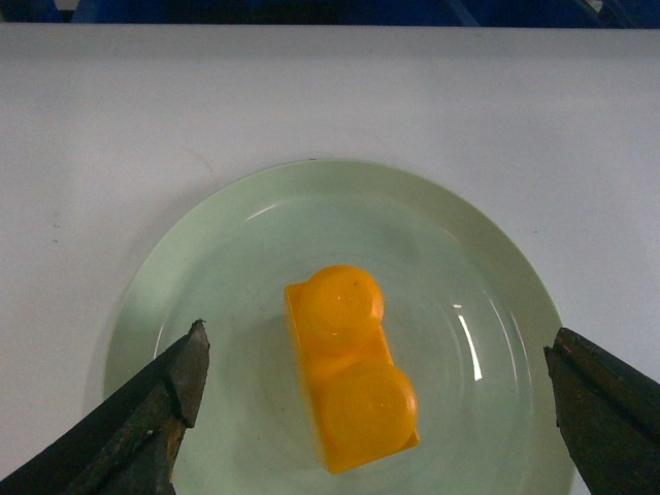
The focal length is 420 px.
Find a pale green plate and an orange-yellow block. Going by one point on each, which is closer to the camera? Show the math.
Pale green plate: pixel (206, 257), depth ≈ 18.3 cm
Orange-yellow block: pixel (351, 366), depth ≈ 12.8 cm
Depths: 12.8 < 18.3
Closer to the camera: orange-yellow block
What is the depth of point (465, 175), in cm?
23.3
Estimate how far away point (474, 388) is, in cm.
18.1
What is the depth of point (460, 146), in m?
0.24
